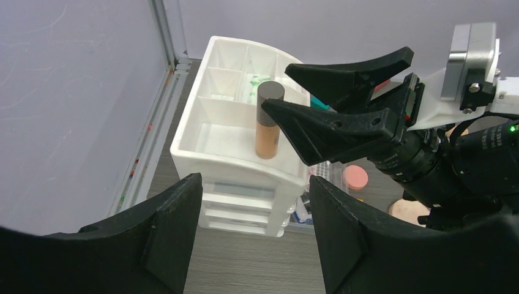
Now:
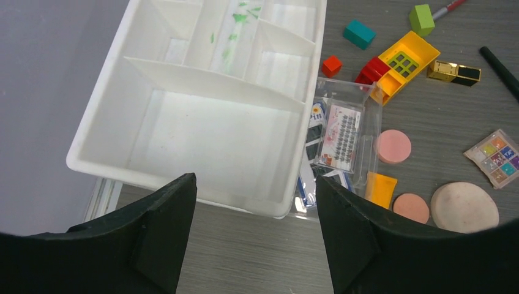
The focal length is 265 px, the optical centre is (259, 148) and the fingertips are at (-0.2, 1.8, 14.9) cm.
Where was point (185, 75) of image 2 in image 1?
[230, 110]
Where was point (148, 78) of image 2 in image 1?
[205, 112]
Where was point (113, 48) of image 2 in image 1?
[193, 90]
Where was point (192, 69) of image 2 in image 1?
[239, 103]
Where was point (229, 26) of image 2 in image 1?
[249, 88]
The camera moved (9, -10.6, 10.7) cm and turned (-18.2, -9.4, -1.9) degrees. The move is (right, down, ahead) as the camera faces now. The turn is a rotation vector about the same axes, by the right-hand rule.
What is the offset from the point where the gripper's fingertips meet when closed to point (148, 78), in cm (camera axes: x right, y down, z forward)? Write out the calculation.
Same point in image 1: (205, 112)
Lens distortion: small
Without the rotation = (205, 112) rotated by (18.2, 9.4, 1.9) degrees = (249, 19)
Parallax in x = 249 - 148 = 101 px
Pixels from centre = 249 - 259 = -10 px
Depth = (focal length × move right - pixels from centre × move ahead) / parallax = (265 × 9 - (-10) × 10.7) / 101 = (2385 - (-107)) / 101 = 2492 / 101 = 24.7 cm
Right of the camera = (x - centre x) × depth / focal length = (148 - 259) × 24.7 / 265 = -10.3 cm
Down from the camera = (y - centre y) × depth / focal length = (78 - 148) × 24.7 / 265 = -6.5 cm
Offset = (right, down, depth) - fingertips = (-10.3, -6.5, 24.7) - (-0.2, 1.8, 14.9) = (-10.1, -8.3, 9.8) cm
Would the fingertips close on that exact spot? no
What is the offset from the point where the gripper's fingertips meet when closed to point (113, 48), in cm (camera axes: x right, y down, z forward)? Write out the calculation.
Same point in image 1: (193, 90)
Lens distortion: small
Without the rotation = (193, 90) rotated by (18.2, 9.4, 1.9) degrees = (236, -7)
Parallax in x = 236 - 113 = 123 px
Pixels from centre = 236 - 259 = -23 px
Depth = (focal length × move right - pixels from centre × move ahead) / parallax = (265 × 9 - (-23) × 10.7) / 123 = (2385 - (-246.1)) / 123 = 2631.1 / 123 = 21.4 cm
Right of the camera ≈ -11.9 cm
Down from the camera ≈ -8.2 cm
Offset = (right, down, depth) - fingertips = (-11.9, -8.2, 21.4) - (-0.2, 1.8, 14.9) = (-11.7, -10.0, 6.5) cm
Would the fingertips close on that exact spot? no
